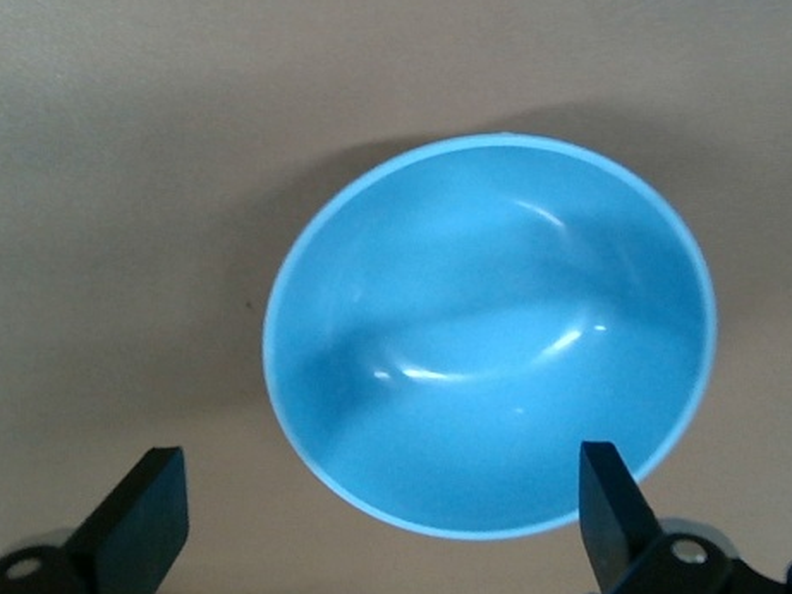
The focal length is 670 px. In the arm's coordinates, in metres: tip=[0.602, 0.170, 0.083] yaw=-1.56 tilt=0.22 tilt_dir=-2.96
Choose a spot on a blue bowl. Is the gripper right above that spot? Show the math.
Blue bowl: pixel (497, 303)
Going straight down, the gripper lands at: (390, 311)
Offset right in the image: about 0.040 m
Offset up in the image: about 0.001 m
Image right, in the arm's axes = (cos(yaw), sin(yaw)) = (cos(-1.56), sin(-1.56)) = (0.011, -1.000)
Image up, in the arm's axes = (-sin(yaw), cos(yaw)) = (1.000, 0.011)
Move = offset right * image right + offset up * image up = 0.040 * (0.011, -1.000) + 0.001 * (1.000, 0.011) = (0.001, -0.040) m
Goal = tip + move = (0.602, 0.170) + (0.001, -0.040) = (0.603, 0.130) m
Distance to move = sqrt(0.001^2 + (-0.040)^2) = 0.040 m
Lined up (within 0.02 m)? 0.040 >= 0.02, so no
